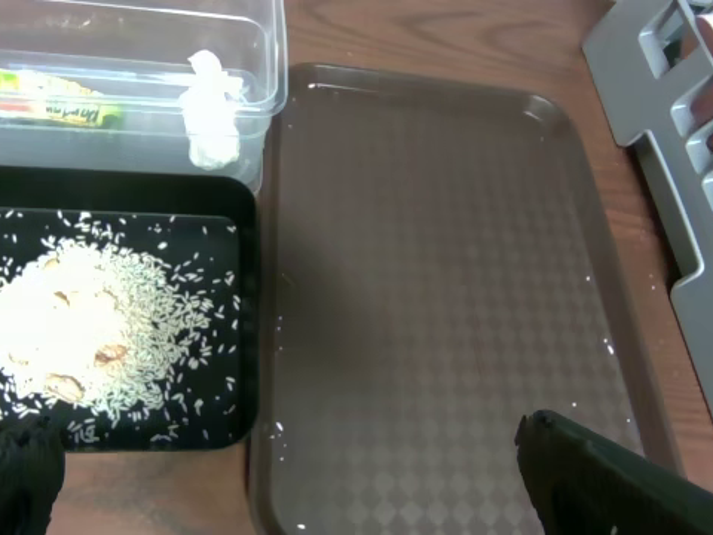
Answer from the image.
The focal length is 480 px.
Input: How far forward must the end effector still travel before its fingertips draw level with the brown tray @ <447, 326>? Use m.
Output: The brown tray @ <447, 326> is 0.239 m ahead.
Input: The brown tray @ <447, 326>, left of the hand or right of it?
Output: Right, judging by the image.
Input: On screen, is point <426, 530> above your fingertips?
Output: No.
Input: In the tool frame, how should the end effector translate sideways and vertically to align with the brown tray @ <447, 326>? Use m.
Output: The gripper should go 0.121 m right and 0.128 m down.
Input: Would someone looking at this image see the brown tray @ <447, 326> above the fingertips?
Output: Yes.
